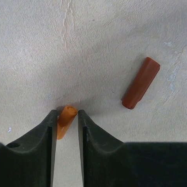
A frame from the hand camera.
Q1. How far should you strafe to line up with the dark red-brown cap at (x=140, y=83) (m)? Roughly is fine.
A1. 0.06 m to the right

